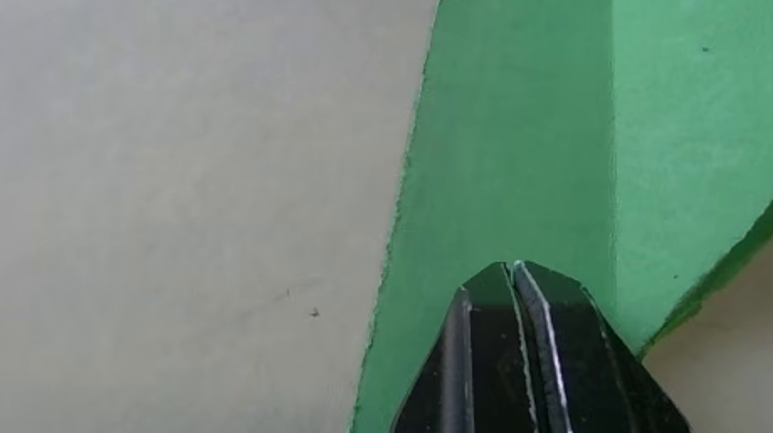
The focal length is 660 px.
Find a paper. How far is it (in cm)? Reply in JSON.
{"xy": [634, 94], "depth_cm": 12.1}
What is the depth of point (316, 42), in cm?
14.4
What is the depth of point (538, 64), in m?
0.129
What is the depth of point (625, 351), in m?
0.076
